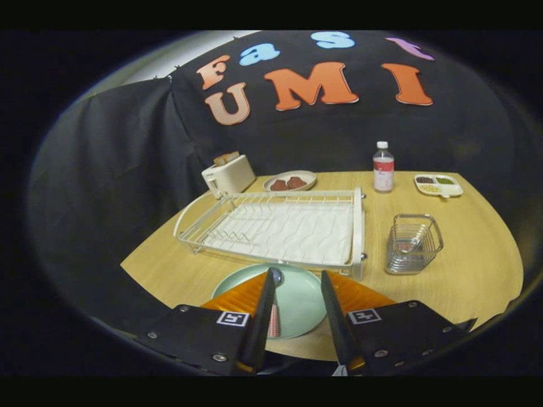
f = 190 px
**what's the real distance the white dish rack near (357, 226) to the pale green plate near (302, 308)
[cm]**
17.3 centimetres

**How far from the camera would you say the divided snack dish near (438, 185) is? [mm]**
398 millimetres

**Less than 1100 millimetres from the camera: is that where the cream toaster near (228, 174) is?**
yes

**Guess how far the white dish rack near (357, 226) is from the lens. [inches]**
9.1 inches

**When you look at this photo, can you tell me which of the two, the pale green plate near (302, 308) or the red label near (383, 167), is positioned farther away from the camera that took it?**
the red label

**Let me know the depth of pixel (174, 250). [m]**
0.499 metres

